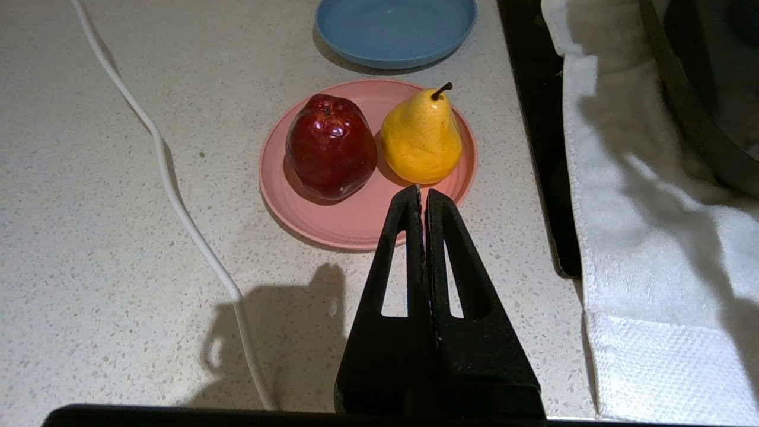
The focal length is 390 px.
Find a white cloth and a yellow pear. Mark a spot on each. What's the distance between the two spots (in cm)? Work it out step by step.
White cloth: at (640, 237), depth ≈ 31.8 cm
Yellow pear: at (423, 136), depth ≈ 31.3 cm
Offset in the image plane ≈ 19.8 cm
Depth offset = 31.8 − 31.3 = 0.5 cm
Distance = √(offset in the image plane² + depth offset²) = √(19.8² + 0.5²) = 19.8 cm
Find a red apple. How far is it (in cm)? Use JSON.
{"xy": [330, 145], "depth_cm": 30.2}
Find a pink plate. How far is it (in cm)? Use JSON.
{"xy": [350, 220], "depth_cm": 35.2}
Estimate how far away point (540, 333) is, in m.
0.29
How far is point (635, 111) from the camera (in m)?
0.39
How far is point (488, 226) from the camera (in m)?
0.35
